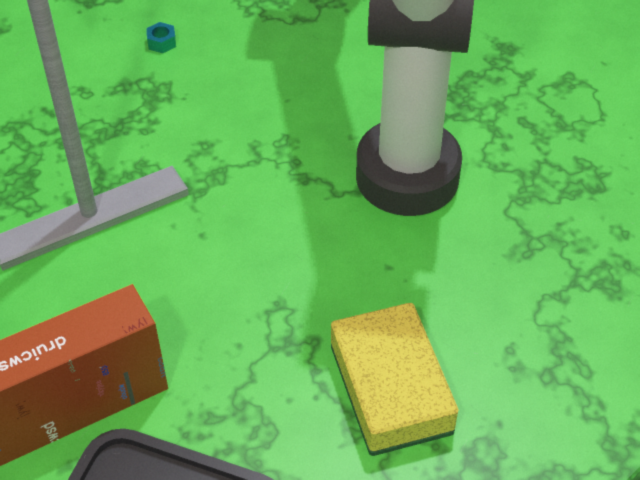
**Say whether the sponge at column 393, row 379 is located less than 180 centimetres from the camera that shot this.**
Yes

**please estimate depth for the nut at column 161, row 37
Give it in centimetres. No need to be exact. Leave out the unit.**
106

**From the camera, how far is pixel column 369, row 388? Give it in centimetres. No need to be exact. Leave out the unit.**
78

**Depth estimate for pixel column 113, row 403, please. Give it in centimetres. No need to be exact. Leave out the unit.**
79

